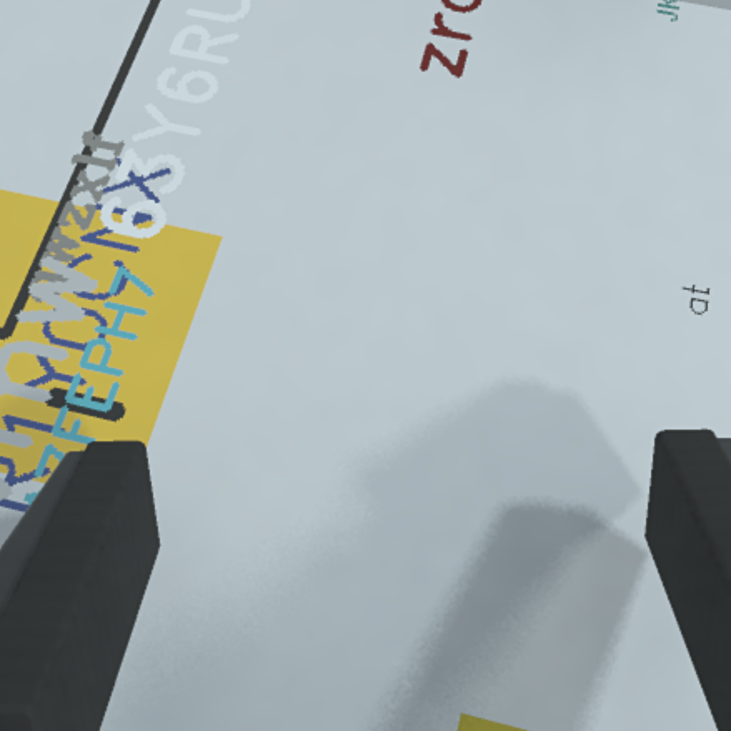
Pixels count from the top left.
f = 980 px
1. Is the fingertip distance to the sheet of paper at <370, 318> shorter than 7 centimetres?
yes
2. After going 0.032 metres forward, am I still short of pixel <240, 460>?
no
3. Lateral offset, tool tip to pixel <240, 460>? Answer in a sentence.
The left/right displacement of pixel <240, 460> relative to the tool tip is 0.020 metres left.
